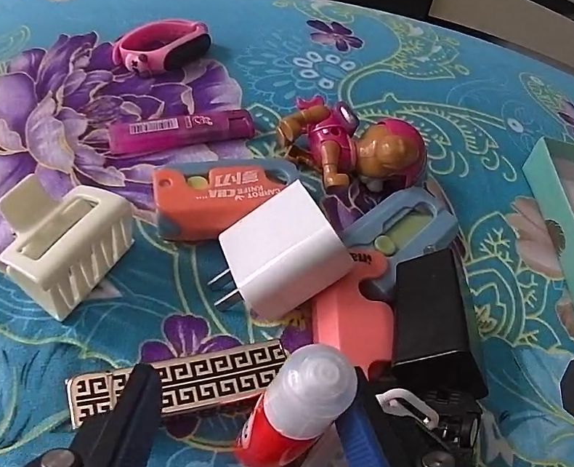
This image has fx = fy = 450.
[request] depth from camera for the gold patterned bar at (x=178, y=386)
Round it. Spell it out.
[reply] Fourteen centimetres
[request] What distance is the white charger at (x=283, y=252) from the camera at? Round it. Spell it out.
[reply] Seventeen centimetres
[request] How far does the surface at (x=454, y=238) lie from the point of view of this shot? Round it. Spell it out.
[reply] Twenty-two centimetres
[request] Let me know the depth of the orange carrot knife at (x=221, y=201). Round it. Spell it out.
[reply] Nineteen centimetres
[request] Where along the depth axis is the red glue stick at (x=298, y=412), counting from the camera? Round it. Spell it out.
[reply] Ten centimetres
[request] The magenta marker at (x=182, y=128) is how far from the camera? Round it. Spell it out.
[reply] Twenty-four centimetres
